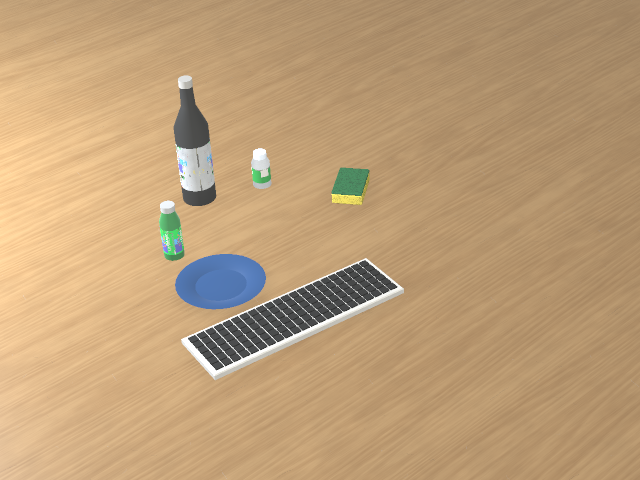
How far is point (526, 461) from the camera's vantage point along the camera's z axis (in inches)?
76.58

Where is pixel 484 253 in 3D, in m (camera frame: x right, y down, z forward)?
(0.343, 0.028, 2.427)

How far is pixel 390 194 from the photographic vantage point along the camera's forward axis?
262.5 centimetres

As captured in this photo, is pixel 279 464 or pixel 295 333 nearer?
pixel 279 464

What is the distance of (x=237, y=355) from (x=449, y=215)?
635 millimetres

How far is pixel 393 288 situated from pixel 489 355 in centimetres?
25.6

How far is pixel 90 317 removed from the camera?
2.312 metres

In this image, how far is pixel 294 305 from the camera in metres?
2.286

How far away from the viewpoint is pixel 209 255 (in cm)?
246.5

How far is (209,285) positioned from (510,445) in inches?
28.49

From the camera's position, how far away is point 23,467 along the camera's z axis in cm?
198.6

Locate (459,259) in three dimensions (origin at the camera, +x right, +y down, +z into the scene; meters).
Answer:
(0.289, 0.040, 2.413)

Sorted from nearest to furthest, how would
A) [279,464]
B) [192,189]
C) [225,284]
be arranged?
[279,464] < [225,284] < [192,189]

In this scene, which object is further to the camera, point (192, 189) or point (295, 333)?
point (192, 189)

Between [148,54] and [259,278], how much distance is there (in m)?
1.131

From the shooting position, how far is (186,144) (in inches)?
99.57

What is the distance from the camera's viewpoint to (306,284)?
2345mm
